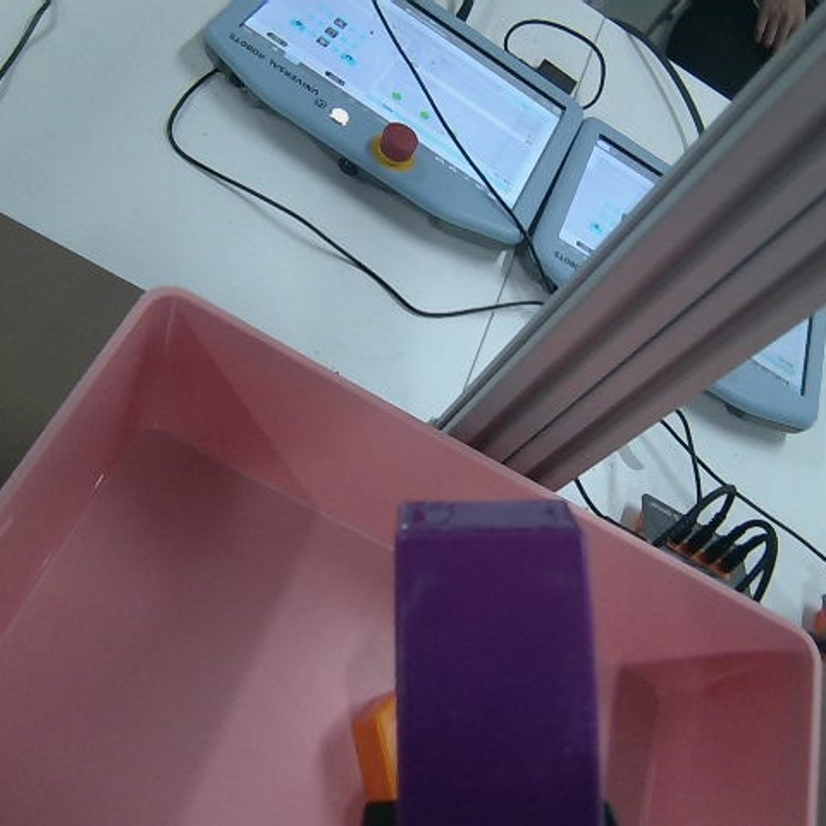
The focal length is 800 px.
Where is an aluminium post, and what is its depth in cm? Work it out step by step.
Position in the image: (706, 293)
Endpoints: (670, 174), (813, 312)
Span in the image = √((813 - 670)² + (312 - 174)²) = 199 px
Physical span ≈ 6.4 cm
Depth = focal length × physical span / span in the image = 800 × 6.4 / 199 = 25.7 cm
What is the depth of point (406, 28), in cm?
72.4
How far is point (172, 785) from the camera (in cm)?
31.9
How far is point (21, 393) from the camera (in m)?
0.37
